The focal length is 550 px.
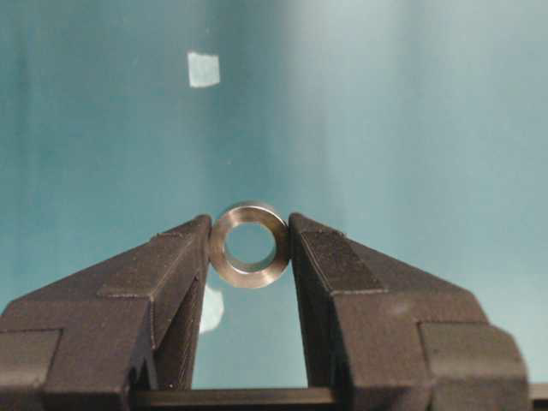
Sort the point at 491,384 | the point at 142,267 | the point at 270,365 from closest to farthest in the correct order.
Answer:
1. the point at 491,384
2. the point at 142,267
3. the point at 270,365

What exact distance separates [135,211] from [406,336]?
0.487 ft

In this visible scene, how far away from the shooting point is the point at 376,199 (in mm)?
209

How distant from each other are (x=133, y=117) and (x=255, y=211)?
7.6 cm

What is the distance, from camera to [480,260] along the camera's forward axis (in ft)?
0.69

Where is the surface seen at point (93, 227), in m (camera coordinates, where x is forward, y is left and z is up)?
(0.206, 0.064, -0.010)

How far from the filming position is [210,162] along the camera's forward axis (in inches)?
8.17

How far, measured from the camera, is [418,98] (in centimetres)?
21.2

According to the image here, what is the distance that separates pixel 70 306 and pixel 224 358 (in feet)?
0.43

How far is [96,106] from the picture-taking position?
0.682 feet

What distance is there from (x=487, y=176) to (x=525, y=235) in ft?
0.09

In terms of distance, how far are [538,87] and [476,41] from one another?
0.03 meters

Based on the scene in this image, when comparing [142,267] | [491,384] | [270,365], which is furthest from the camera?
[270,365]

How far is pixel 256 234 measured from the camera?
20.7 centimetres

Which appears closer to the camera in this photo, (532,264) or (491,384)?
(491,384)

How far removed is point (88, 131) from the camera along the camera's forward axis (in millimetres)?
207

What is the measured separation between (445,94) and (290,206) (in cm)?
7.5

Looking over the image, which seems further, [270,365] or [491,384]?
[270,365]

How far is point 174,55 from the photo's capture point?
0.688ft

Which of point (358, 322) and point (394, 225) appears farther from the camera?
point (394, 225)

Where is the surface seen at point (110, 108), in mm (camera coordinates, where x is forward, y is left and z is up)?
(208, 58, 36)

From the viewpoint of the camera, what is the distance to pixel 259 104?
20.9cm

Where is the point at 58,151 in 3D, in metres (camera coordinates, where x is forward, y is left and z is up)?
(0.207, 0.078, 0.019)
